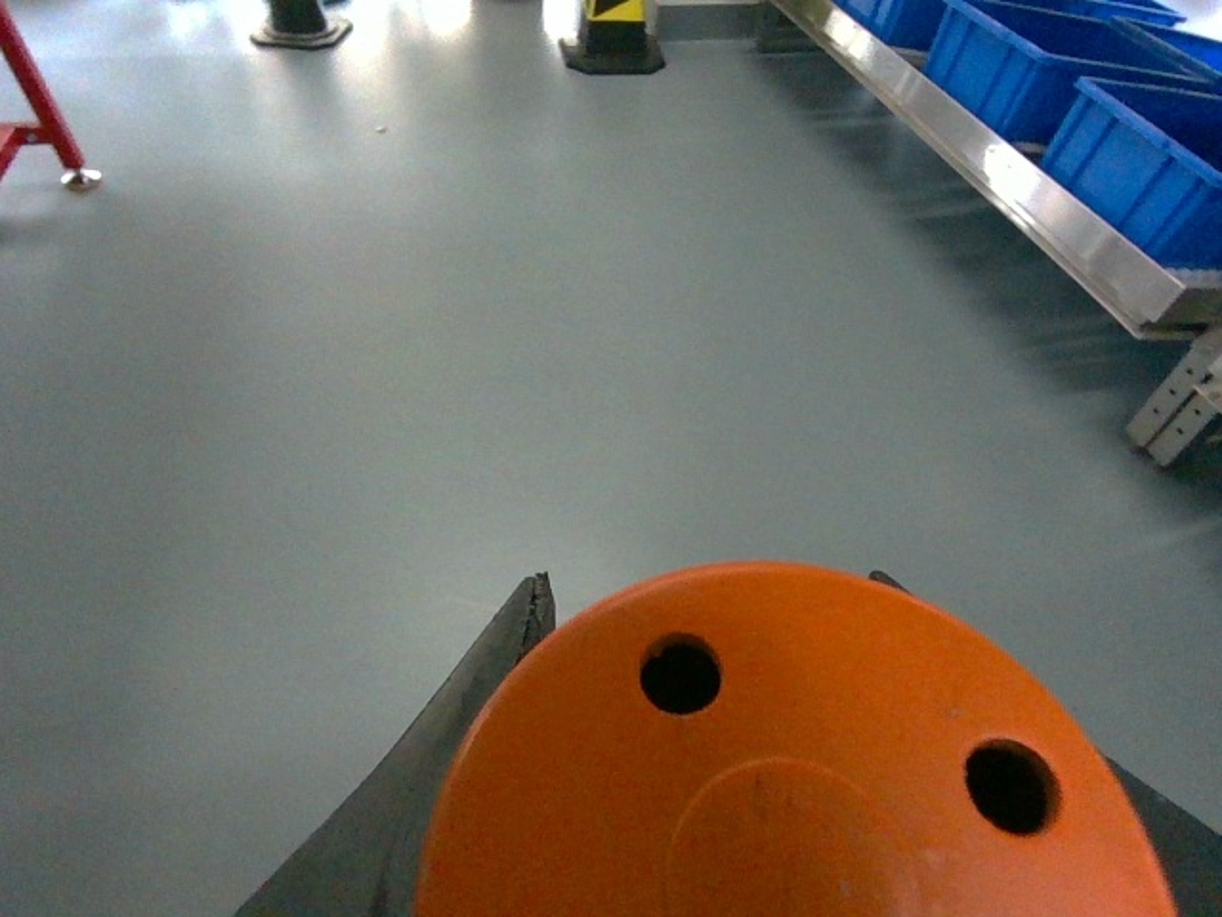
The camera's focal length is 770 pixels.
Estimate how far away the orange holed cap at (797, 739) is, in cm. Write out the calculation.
Real size ≈ 5.3 cm
Edge pixels: (466, 739), (1085, 739)
Apparent size = 1085 - 466 = 619 px
Distance from the camera = focal length · real size / apparent size = 770 · 5.3 / 619 = 6.6 cm
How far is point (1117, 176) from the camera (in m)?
1.319
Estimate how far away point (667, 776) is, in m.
0.064
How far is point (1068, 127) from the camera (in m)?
1.405
